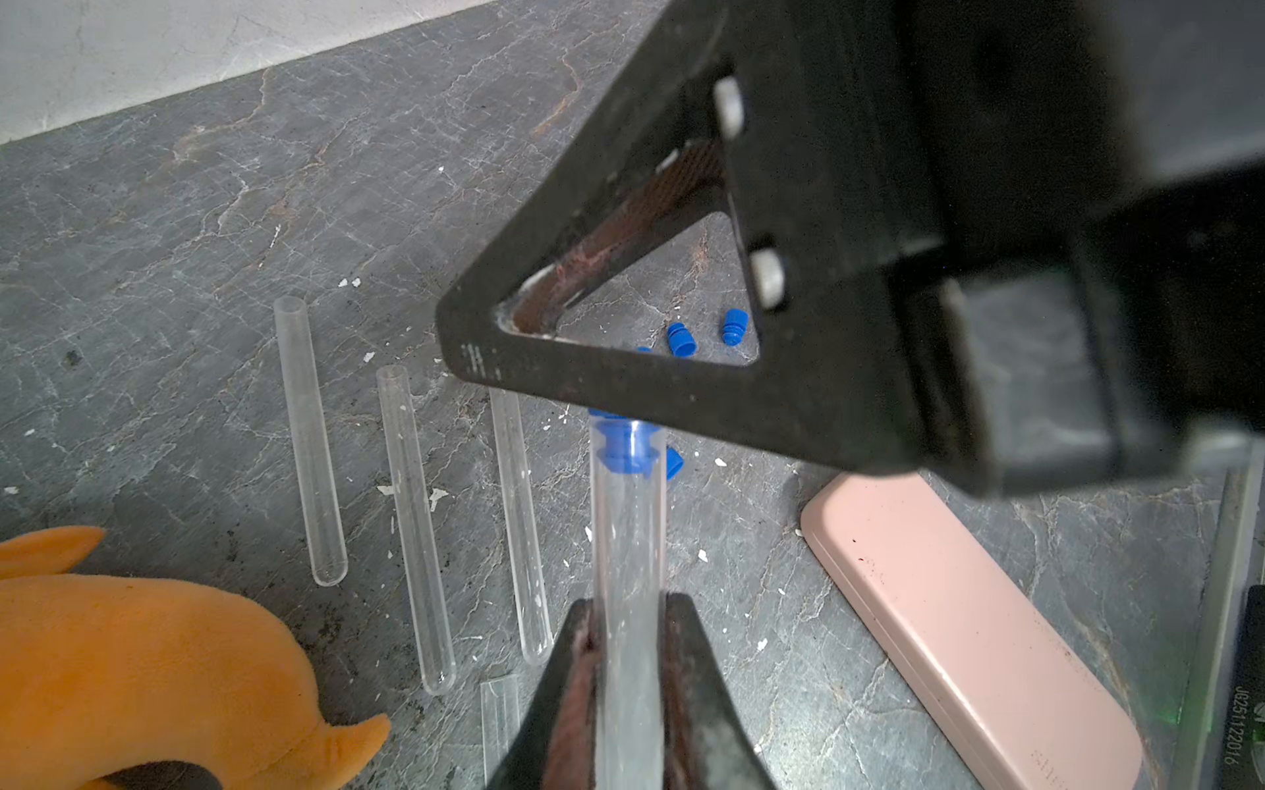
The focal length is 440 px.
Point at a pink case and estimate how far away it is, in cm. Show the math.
Location: (1034, 725)
Opposite edges: (915, 692), (1025, 597)
Span in the image = sqrt((1025 - 915)^2 + (692 - 597)^2) = 145 px
Real span: about 7.2 cm
Depth = focal length * real span / span in the image = 440 * 7.2 / 145 = 21.8 cm
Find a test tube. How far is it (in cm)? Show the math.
Location: (432, 634)
Opposite edges: (389, 366), (442, 693)
Span in the image = sqrt((442 - 389)^2 + (693 - 366)^2) = 331 px
Real span: about 15.8 cm
Depth = focal length * real span / span in the image = 440 * 15.8 / 331 = 21.0 cm
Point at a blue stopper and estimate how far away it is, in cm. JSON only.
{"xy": [682, 338], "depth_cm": 28.6}
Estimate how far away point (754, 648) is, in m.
0.221
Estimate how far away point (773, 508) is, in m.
0.255
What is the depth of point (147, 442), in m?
0.219
